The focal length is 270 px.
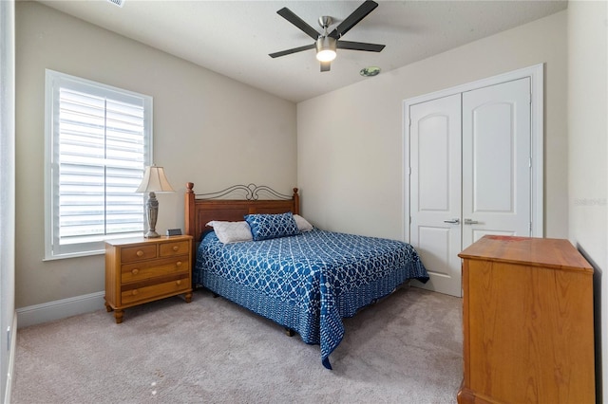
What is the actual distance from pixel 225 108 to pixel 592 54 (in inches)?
141

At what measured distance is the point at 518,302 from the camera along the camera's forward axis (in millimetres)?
1153

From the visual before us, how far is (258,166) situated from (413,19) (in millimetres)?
2684

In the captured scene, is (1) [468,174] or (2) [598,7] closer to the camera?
(2) [598,7]

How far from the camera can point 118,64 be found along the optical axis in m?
2.89

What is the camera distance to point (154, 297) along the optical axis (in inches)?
105

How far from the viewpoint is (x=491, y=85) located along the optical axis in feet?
9.47

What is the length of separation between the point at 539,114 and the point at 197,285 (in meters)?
4.05

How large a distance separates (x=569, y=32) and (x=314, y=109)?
3.05 metres

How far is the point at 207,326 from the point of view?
2.42 meters

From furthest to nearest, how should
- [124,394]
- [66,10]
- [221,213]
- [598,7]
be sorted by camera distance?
[221,213]
[66,10]
[124,394]
[598,7]

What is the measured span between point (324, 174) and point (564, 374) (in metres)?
3.61

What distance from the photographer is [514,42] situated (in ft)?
9.03

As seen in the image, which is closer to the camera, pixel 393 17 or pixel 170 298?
pixel 393 17

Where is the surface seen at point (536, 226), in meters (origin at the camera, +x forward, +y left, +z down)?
(2.63, -2.23, 0.23)

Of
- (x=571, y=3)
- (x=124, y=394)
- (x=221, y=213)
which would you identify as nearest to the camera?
(x=124, y=394)

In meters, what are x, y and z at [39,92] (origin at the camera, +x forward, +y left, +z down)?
(2.42, 2.33, -0.96)

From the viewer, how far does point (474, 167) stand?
300 cm

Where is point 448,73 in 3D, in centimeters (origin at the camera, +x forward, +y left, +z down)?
(318, -167, -149)

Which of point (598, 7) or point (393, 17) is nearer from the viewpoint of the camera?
point (598, 7)

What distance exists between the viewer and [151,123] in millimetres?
3109

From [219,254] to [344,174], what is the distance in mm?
2186

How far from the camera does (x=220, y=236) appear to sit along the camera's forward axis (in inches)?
124
